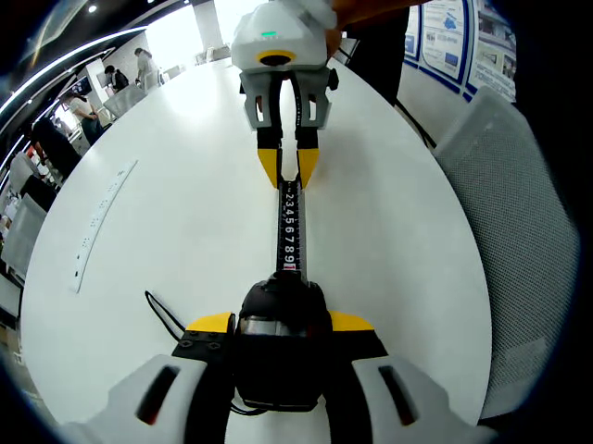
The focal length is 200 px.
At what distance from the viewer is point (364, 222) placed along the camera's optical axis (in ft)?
0.649

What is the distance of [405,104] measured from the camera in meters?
1.440

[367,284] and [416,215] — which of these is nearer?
[367,284]

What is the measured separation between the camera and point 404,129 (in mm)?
308

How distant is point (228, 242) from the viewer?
0.634 ft

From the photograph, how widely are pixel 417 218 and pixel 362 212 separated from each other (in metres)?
0.071

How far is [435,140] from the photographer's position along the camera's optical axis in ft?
4.000

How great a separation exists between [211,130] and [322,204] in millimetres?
273

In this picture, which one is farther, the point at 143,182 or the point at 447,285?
the point at 143,182

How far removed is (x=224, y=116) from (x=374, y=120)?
12.31 inches

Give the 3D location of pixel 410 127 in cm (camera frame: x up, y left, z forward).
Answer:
(20.1, -24.7, 31.4)

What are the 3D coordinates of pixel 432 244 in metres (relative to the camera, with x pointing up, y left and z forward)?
(-0.023, -0.159, 0.178)

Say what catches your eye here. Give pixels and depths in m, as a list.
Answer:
- tape measure (283, 363): 0.067 m
- table (186, 194): 0.236 m

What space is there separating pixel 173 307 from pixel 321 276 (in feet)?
0.489

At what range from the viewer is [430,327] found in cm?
13.1

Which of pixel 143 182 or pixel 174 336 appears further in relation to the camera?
pixel 143 182

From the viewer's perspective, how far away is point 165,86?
0.790m

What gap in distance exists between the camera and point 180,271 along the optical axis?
17.7cm
